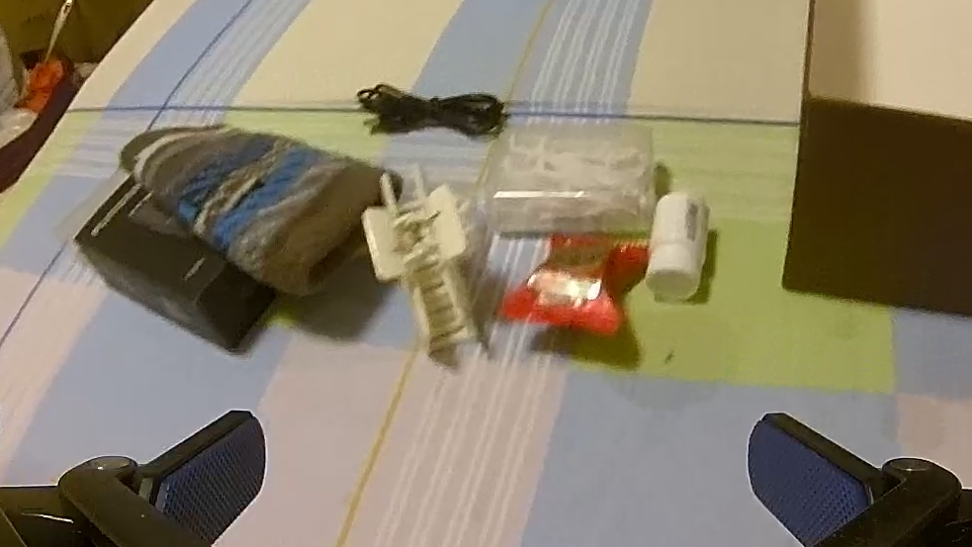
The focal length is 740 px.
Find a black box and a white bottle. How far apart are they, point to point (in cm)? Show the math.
Black box: pixel (143, 250), depth ≈ 36.5 cm
White bottle: pixel (676, 255), depth ≈ 32.9 cm
Gap across the image ≈ 27.2 cm
Depth gap = 36.5 - 32.9 = 3.6 cm
Distance = sqrt(gap across the image^2 + depth gap^2) = sqrt(27.2^2 + 3.6^2) = 27.4 cm
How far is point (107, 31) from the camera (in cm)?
119.8
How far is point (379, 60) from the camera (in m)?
0.513
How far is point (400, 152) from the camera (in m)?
0.449
